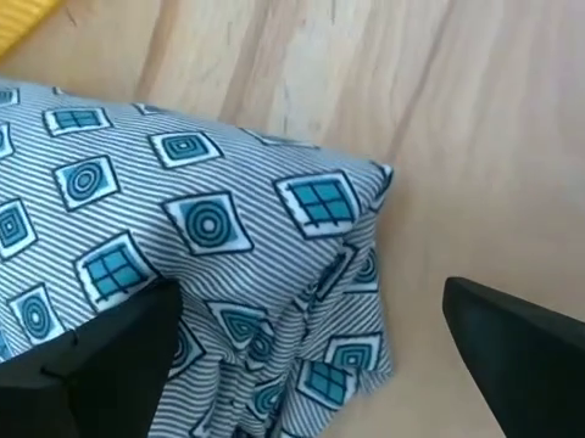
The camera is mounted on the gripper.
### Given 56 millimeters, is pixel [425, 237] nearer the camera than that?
Nope

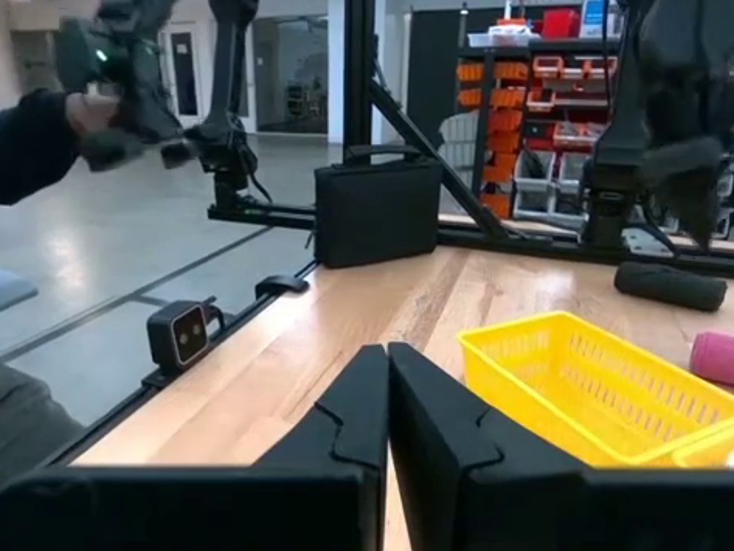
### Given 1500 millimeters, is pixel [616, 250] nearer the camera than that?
Yep

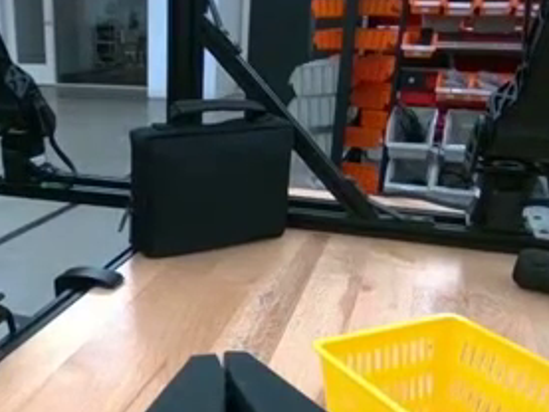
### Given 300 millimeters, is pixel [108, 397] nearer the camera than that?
Nope

